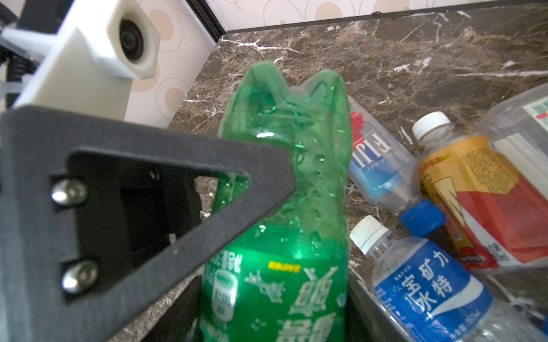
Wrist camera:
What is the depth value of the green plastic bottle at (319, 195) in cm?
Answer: 7.4 cm
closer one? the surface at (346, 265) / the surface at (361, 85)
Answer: the surface at (346, 265)
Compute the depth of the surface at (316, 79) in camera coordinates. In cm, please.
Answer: 8.3 cm
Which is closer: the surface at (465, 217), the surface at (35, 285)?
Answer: the surface at (35, 285)
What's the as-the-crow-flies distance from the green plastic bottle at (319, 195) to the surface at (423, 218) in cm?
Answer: 15.2 cm
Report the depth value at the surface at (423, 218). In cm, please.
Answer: 17.4 cm
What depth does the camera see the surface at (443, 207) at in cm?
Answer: 17.6 cm
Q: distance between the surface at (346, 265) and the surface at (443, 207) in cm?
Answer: 15.7 cm
